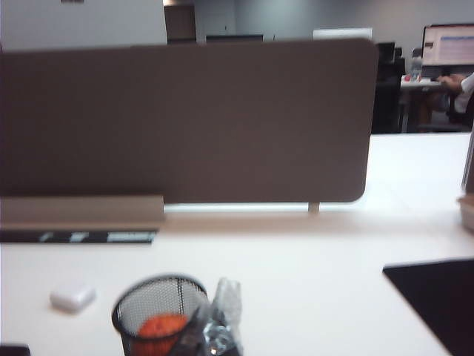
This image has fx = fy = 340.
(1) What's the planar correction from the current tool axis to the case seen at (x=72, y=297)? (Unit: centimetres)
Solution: Move the gripper 22.7 centimetres to the left and 30.1 centimetres down.
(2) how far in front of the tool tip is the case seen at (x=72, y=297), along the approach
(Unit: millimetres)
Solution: Approx. 243 millimetres.
